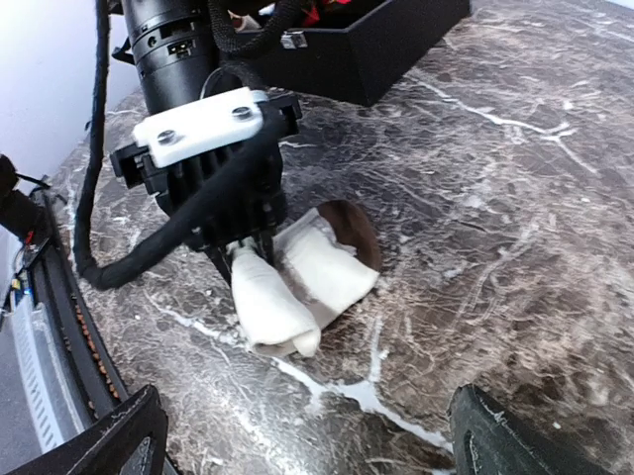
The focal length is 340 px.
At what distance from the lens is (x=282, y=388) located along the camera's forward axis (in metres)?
0.175

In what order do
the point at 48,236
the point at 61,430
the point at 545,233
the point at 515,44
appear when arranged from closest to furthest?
the point at 545,233 < the point at 61,430 < the point at 515,44 < the point at 48,236

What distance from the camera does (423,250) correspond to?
19.0 cm

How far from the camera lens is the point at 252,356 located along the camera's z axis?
7.56 inches

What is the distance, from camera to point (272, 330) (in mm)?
154

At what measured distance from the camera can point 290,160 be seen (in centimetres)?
27.5

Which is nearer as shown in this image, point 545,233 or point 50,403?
point 545,233

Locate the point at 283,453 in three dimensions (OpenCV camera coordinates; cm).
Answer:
(-1.3, 11.3, 15.4)

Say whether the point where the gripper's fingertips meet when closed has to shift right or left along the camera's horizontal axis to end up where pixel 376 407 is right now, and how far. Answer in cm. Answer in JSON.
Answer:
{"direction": "right", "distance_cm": 3.4}

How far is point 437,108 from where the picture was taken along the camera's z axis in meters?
0.251

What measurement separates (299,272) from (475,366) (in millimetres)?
111

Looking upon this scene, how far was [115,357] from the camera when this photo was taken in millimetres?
228

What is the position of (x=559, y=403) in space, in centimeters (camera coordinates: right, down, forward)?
(12.1, 7.9, 11.8)

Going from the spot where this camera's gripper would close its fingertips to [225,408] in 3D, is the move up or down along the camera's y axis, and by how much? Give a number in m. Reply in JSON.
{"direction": "down", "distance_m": 0.048}

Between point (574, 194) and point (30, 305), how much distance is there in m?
0.538

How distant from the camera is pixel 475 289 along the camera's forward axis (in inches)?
6.56

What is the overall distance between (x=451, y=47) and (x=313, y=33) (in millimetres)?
159

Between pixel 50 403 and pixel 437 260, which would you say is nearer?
pixel 437 260

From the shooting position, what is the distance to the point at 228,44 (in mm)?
149

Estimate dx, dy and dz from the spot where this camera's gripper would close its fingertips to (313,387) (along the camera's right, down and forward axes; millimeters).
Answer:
(3, 28, 76)

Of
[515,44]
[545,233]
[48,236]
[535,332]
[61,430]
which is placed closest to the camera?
[535,332]

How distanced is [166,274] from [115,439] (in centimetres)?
20.3

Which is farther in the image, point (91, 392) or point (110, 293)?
point (110, 293)

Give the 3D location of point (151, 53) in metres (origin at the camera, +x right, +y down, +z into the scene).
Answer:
(-0.081, -0.095, 0.144)

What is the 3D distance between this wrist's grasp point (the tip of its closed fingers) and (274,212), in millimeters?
61

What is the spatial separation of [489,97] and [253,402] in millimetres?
285

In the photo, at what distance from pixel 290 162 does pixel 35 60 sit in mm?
624
